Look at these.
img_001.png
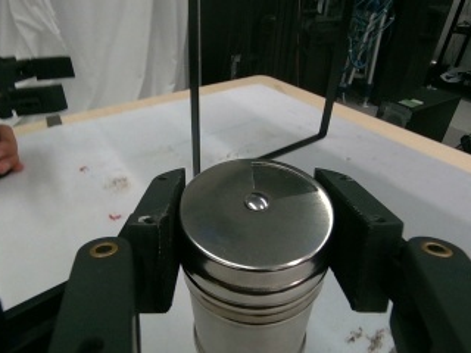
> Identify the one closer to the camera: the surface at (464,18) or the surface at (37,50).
the surface at (37,50)
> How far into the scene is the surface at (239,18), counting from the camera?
1.9 metres
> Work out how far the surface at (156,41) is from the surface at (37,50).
0.6 metres
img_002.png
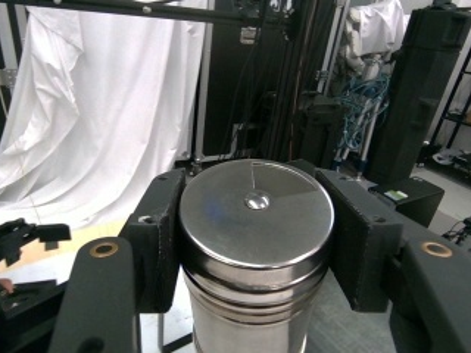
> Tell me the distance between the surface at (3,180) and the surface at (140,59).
0.9 metres
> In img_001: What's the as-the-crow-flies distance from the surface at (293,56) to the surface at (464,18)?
2.2 metres
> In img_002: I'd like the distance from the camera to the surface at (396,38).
2.3 metres
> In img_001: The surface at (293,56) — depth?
1.3 metres
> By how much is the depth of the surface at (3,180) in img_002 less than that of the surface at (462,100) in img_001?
1.1 metres
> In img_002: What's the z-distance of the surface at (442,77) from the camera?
2.1 metres
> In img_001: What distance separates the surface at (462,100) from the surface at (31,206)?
3.0 metres
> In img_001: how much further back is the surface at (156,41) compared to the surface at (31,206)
1.3 metres
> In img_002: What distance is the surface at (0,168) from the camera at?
1.5 metres
